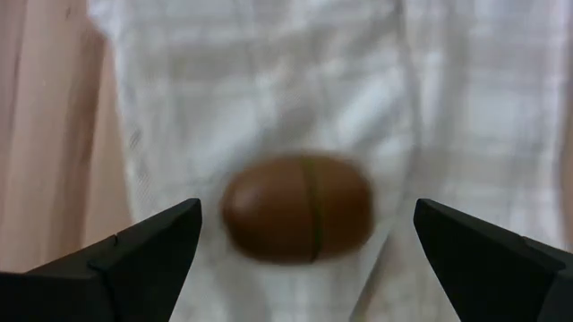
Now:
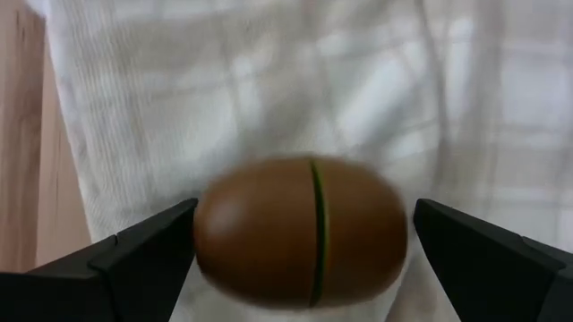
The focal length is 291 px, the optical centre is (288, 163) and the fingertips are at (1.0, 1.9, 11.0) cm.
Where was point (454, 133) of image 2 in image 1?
[426, 140]
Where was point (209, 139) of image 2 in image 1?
[236, 135]
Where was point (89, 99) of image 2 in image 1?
[147, 100]
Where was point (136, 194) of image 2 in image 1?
[179, 174]
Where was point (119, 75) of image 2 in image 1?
[170, 83]
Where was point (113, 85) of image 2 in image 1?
[165, 90]
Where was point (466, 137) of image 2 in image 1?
[435, 143]
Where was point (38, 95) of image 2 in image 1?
[94, 94]
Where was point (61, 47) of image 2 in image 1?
[127, 59]
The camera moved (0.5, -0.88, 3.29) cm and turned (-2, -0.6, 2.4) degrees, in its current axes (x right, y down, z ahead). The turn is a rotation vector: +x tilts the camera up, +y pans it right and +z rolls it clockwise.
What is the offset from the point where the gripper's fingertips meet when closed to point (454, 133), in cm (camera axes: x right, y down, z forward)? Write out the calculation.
Match in image 1: (426, 140)
Lens distortion: small
Corrected for the turn = (426, 140) rotated by (2, 0.6, -2.4) degrees = (429, 124)
Parallax in x = 429 - 454 = -25 px
Pixels from centre = 429 - 288 = 141 px
Depth = (focal length * move right - pixels from centre * move ahead) / parallax = (291 * 0.5 - 141 * 3.29) / (-25) = (145.5 - 463.89) / (-25) = -318.39 / (-25) = 12.7 cm
Right of the camera = (x - centre x) * depth / focal length = (454 - 288) * 12.7 / 291 = 7.2 cm
Down from the camera = (y - centre y) * depth / focal length = (133 - 163) * 12.7 / 291 = -1.3 cm
From the fingertips = (right, down, depth) - fingertips = (7.2, -1.3, 12.7) - (1.0, 1.9, 11.0) = (6.2, -3.2, 1.7) cm
Between the fingers? no
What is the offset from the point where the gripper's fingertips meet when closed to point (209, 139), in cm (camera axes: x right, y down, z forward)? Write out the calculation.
Match in image 1: (236, 135)
Lens distortion: small
Corrected for the turn = (236, 135) rotated by (2, 0.6, -2.4) degrees = (238, 127)
Parallax in x = 238 - 209 = 29 px
Pixels from centre = 238 - 288 = -50 px
Depth = (focal length * move right - pixels from centre * move ahead) / parallax = (291 * 0.5 - (-50) * 3.29) / 29 = (145.5 - (-164.5)) / 29 = 310 / 29 = 10.7 cm
Right of the camera = (x - centre x) * depth / focal length = (209 - 288) * 10.7 / 291 = -2.9 cm
Down from the camera = (y - centre y) * depth / focal length = (139 - 163) * 10.7 / 291 = -0.9 cm
From the fingertips = (right, down, depth) - fingertips = (-2.9, -0.9, 10.7) - (1.0, 1.9, 11.0) = (-3.9, -2.8, -0.3) cm
Between the fingers? no
